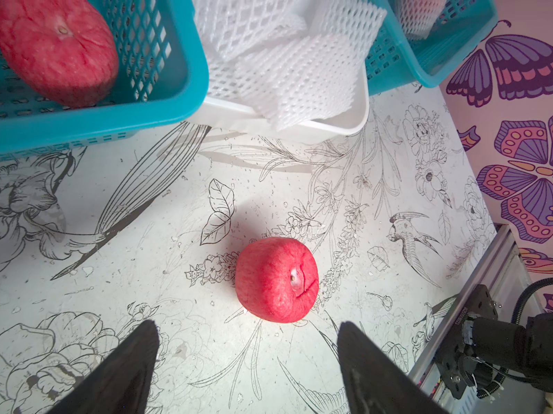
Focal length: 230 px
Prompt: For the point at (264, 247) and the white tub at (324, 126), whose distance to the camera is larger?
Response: That's the white tub at (324, 126).

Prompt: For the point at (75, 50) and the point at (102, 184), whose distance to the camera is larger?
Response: That's the point at (102, 184).

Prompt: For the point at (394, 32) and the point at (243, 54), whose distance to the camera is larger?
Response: That's the point at (394, 32).

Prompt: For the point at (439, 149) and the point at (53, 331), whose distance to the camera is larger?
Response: That's the point at (439, 149).

